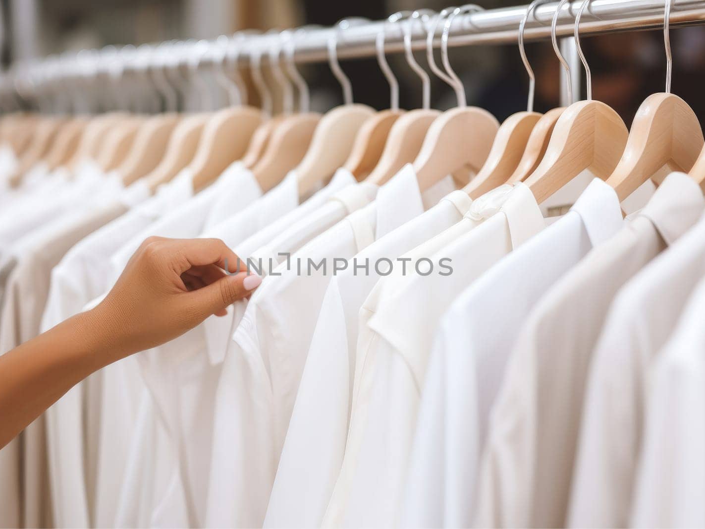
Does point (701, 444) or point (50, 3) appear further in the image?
point (50, 3)

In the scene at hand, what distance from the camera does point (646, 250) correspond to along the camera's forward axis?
1.64 feet

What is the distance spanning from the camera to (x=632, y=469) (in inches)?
16.2

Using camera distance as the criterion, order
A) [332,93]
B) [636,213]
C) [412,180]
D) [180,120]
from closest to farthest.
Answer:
[636,213] → [412,180] → [180,120] → [332,93]

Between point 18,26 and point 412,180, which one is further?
point 18,26

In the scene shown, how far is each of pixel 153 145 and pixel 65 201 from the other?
173mm

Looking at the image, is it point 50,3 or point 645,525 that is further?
point 50,3

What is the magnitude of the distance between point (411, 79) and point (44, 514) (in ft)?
6.06

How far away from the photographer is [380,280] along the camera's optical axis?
540mm

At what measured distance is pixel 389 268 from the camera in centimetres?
61

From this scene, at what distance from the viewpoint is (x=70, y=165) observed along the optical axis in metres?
1.28

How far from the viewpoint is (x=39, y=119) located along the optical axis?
5.30ft

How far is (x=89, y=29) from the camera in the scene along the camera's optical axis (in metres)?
2.56

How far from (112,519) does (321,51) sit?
2.24 ft

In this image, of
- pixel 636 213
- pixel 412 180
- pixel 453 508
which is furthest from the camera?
pixel 412 180

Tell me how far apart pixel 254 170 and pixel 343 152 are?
0.12 m

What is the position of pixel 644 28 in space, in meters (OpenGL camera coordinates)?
(0.29, 0.24, -0.68)

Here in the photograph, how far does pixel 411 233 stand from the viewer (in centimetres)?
63

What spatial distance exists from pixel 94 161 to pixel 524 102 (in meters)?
1.31

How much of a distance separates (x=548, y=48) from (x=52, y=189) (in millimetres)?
1545

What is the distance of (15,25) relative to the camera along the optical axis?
96.5 inches

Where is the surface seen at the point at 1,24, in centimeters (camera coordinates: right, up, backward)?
(-111, 76, -210)

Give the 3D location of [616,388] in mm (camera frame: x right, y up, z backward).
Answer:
(154, -73, -397)
